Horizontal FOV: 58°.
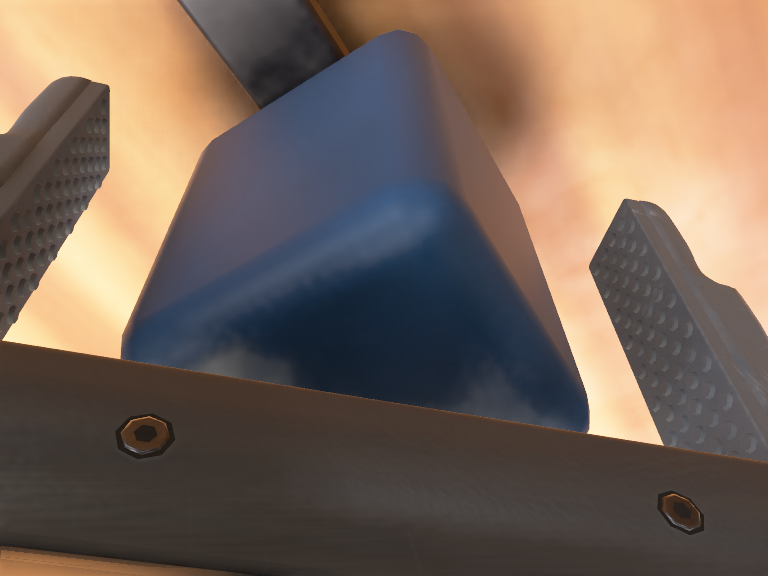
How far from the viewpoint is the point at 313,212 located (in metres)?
0.097

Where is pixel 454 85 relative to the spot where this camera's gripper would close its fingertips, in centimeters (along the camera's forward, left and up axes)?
(1.6, -2.0, 2.6)

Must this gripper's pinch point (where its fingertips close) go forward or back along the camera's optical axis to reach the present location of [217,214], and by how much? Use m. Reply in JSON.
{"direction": "back", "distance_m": 0.033}

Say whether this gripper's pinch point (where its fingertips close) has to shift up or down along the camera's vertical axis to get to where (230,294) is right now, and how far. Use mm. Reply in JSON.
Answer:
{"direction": "down", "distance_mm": 24}

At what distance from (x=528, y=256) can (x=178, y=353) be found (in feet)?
0.221

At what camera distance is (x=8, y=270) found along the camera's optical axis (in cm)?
10.0

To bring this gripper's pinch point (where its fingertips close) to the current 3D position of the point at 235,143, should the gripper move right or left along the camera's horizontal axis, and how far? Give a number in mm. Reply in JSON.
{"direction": "left", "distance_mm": 28}

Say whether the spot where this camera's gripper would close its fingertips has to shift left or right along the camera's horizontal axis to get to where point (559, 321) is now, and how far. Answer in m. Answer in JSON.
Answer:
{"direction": "right", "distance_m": 0.035}

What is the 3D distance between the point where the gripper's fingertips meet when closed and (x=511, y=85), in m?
0.046

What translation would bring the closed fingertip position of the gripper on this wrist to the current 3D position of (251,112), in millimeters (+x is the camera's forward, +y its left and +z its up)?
(19, 30, 21)

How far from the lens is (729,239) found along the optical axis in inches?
7.72

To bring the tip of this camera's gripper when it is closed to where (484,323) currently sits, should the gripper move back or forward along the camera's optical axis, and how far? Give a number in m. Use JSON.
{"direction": "back", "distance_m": 0.055}

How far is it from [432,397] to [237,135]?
0.076 meters

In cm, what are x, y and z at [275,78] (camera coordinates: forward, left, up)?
(15.5, 2.4, 4.7)

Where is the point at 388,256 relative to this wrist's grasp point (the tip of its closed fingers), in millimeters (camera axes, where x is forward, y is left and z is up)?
(-62, -3, -19)

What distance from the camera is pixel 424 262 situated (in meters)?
0.089

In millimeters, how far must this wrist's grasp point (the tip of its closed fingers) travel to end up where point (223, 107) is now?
47

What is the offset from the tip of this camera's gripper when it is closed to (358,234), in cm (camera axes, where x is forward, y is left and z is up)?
(-6.1, 0.1, -1.6)

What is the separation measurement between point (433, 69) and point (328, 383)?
0.066m

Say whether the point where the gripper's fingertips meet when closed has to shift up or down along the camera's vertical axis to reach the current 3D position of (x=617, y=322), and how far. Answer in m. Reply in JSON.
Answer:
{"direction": "down", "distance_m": 0.030}
